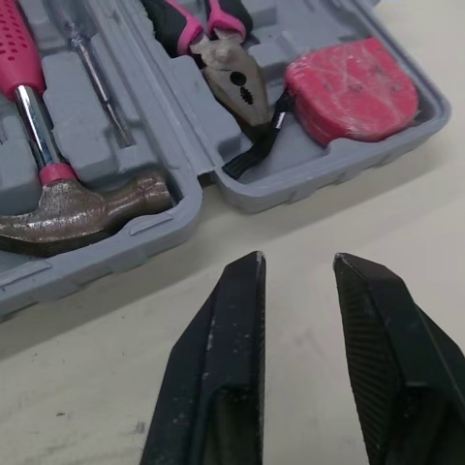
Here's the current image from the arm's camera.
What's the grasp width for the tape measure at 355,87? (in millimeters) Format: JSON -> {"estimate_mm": 58}
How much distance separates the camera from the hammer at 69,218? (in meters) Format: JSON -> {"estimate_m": 0.130}
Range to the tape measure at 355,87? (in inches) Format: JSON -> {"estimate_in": 6.8}
